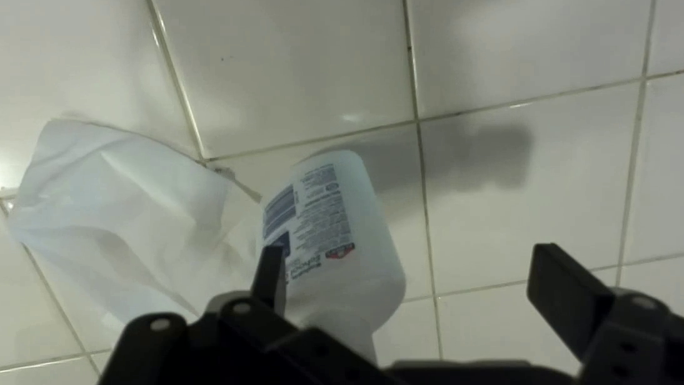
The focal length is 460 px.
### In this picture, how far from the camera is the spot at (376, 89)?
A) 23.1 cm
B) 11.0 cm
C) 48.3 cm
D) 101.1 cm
A

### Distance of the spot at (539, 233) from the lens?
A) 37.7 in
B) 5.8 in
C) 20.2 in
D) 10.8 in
D

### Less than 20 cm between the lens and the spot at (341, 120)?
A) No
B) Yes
A

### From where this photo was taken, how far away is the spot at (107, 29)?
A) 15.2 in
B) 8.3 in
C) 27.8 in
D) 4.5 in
B

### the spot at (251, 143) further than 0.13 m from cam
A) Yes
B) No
A

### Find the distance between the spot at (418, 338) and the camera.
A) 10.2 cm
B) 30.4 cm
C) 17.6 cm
B

